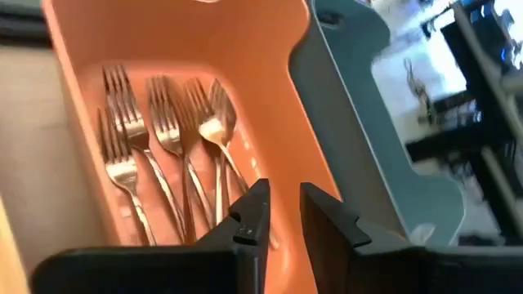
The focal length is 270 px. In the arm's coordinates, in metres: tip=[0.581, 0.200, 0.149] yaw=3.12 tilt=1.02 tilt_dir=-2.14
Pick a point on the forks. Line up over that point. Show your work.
Forks: at (167, 140)
Going straight down, the gripper lands at: (167, 235)
Gap right in the image ≈ -0.015 m
Gap up in the image ≈ 0.074 m
Image right, in the arm's axes = (cos(yaw), sin(yaw)) = (cos(3.12), sin(3.12)) = (-1.000, 0.022)
Image up, in the arm's axes = (-sin(yaw), cos(yaw)) = (-0.022, -1.000)
Move = gap right * image right + gap up * image up = -0.015 * (-1.000, 0.022) + 0.074 * (-0.022, -1.000) = (0.013, -0.074) m
Goal = tip + move = (0.581, 0.200) + (0.013, -0.074) = (0.594, 0.126) m
Length of the move = sqrt(0.013^2 + (-0.074)^2) = 0.075 m
Lined up to begin with (within 0.02 m)? 0.075 >= 0.02, so no
